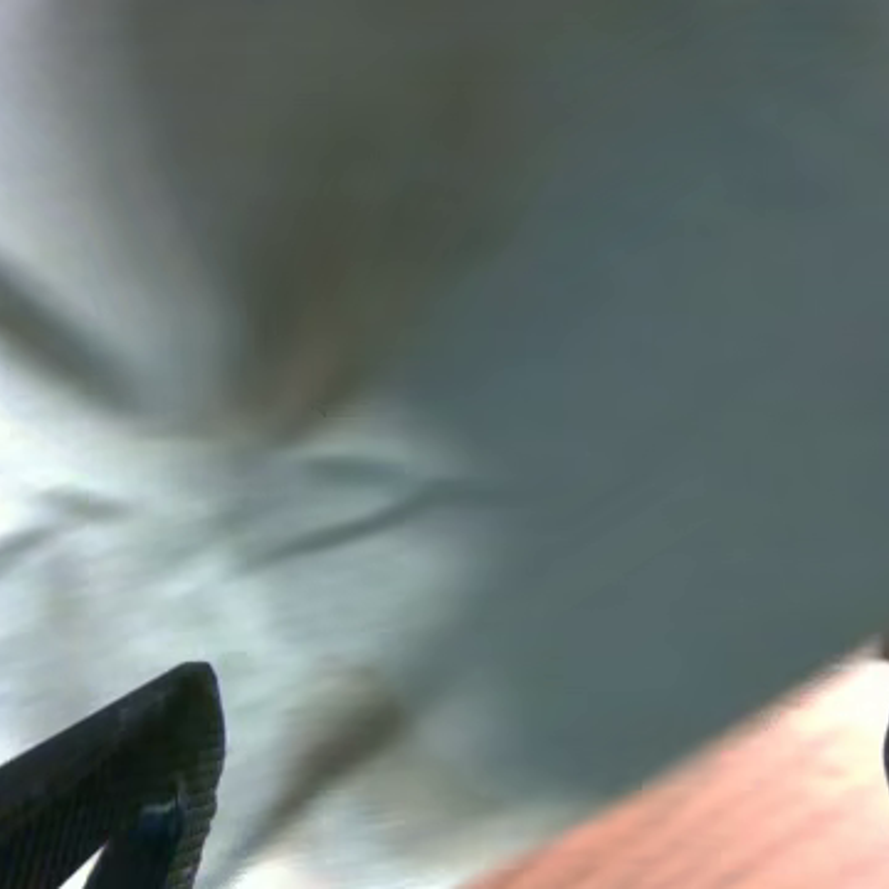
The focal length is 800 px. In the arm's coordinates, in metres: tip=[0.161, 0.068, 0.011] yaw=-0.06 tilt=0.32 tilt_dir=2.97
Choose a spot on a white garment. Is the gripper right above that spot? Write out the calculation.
White garment: at (813, 243)
Where the gripper would land: (612, 611)
Gap right in the picture ≈ 0.022 m
Gap up in the picture ≈ 0.054 m
Picture right, in the arm's axes = (cos(yaw), sin(yaw)) = (cos(-0.06), sin(-0.06)) = (0.998, -0.060)
Picture up, in the arm's axes = (-sin(yaw), cos(yaw)) = (0.060, 0.998)
Move = gap right · picture right + gap up · picture up = 0.022 · (0.998, -0.060) + 0.054 · (0.060, 0.998) = (0.025, 0.053) m
Goal = tip + move = (0.161, 0.068) + (0.025, 0.053) = (0.186, 0.121) m
Length of the move = √(0.025² + 0.053²) = 0.059 m
Lined up (within 0.02 m)? 0.059 ≥ 0.02, so no
